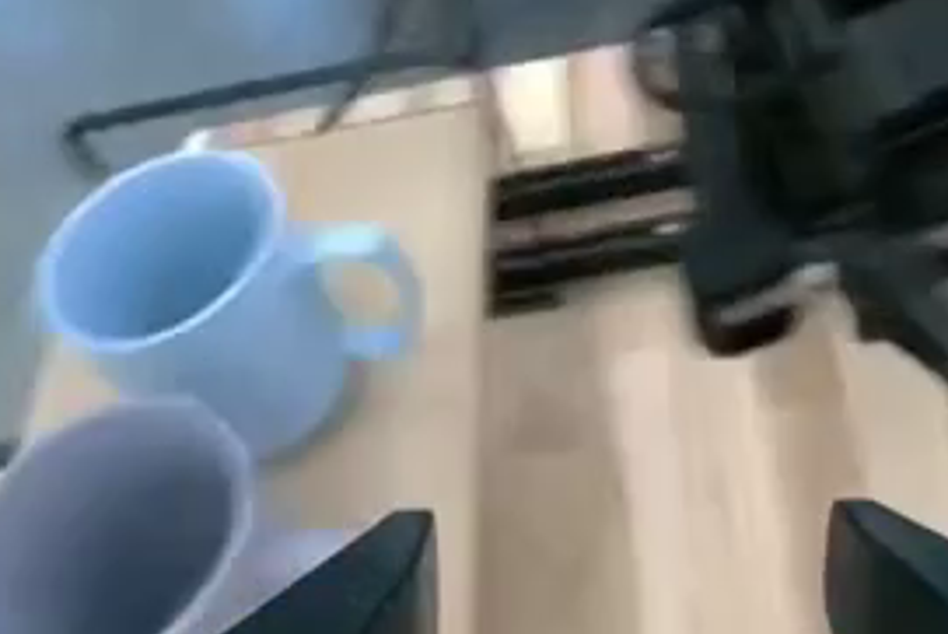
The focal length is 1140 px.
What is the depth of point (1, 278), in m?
2.081
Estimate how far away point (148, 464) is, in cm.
34.1
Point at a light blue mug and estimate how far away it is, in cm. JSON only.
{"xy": [180, 271], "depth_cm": 40.7}
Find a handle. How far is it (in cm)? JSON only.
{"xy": [351, 243], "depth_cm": 39.6}
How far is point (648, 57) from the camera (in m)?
0.713
